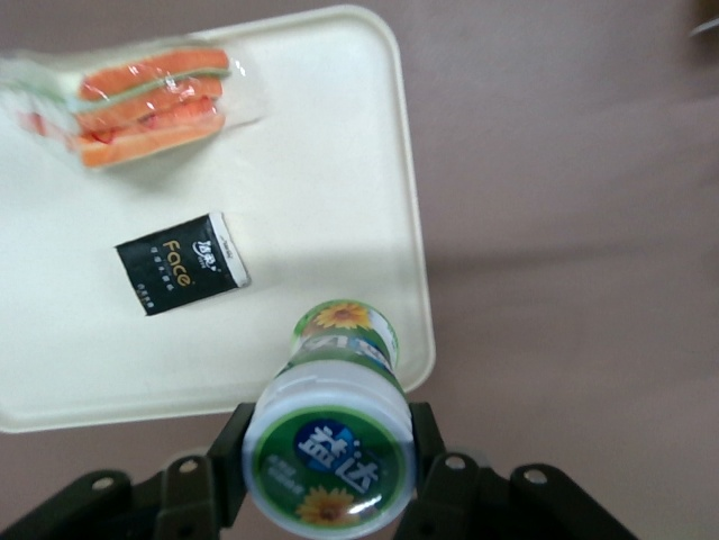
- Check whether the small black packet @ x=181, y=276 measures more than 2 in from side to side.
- Yes.
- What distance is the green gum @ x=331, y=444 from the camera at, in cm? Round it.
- It's about 13 cm away.
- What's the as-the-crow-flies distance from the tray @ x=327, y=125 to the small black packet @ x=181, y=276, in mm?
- My estimate is 143 mm.
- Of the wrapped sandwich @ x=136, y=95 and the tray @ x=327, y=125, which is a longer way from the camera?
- The tray is further away.
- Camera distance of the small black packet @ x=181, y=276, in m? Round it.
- About 0.30 m.
